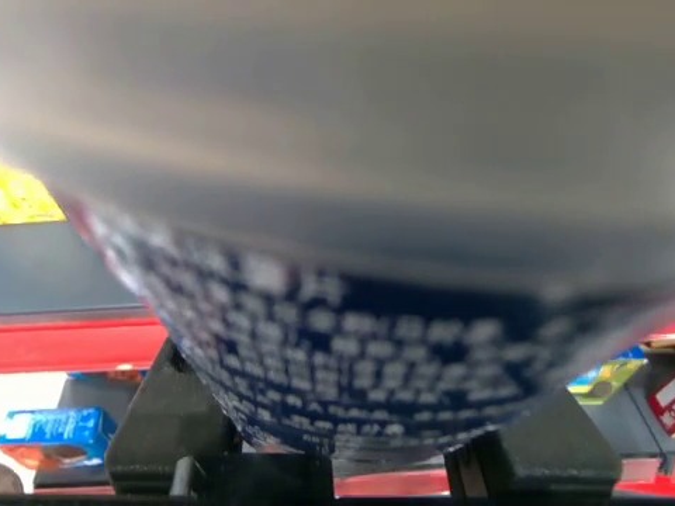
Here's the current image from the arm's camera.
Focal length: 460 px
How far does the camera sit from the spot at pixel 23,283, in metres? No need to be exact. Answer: 0.33
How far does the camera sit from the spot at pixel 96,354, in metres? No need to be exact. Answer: 0.33
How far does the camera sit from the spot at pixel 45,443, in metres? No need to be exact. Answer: 0.54
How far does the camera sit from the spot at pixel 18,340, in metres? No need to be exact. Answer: 0.32
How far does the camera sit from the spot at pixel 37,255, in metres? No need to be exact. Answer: 0.35
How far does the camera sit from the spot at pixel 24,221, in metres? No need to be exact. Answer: 0.37
